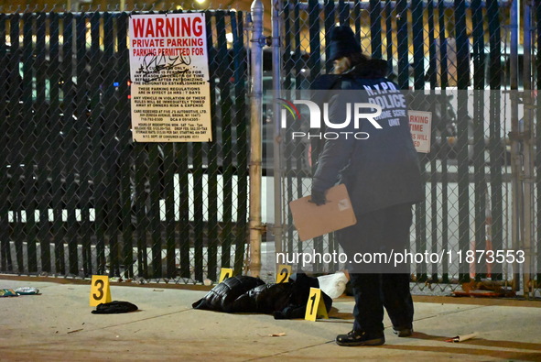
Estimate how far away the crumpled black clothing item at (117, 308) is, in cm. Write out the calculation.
Edges: (91, 311), (138, 309)
Real size across the line of sight: about 38.7 cm
Apparent size = sqrt((138 - 91)^2 + (311 - 309)^2) = 47 px
Focal length: about 1720 px
Depth = focal length * real size / apparent size = 1720 * 38.7 / 47 = 1416.3 cm
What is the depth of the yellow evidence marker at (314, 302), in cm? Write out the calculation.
Edges: (315, 288), (315, 321)
Real size across the line of sight: about 25.8 cm
Apparent size = 321 - 288 = 33 px
Depth = focal length * real size / apparent size = 1720 * 25.8 / 33 = 1344.7 cm
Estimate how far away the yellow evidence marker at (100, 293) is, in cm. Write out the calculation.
Edges: (95, 275), (95, 307)
Real size across the line of sight: about 27.1 cm
Apparent size = 307 - 275 = 32 px
Depth = focal length * real size / apparent size = 1720 * 27.1 / 32 = 1456.6 cm
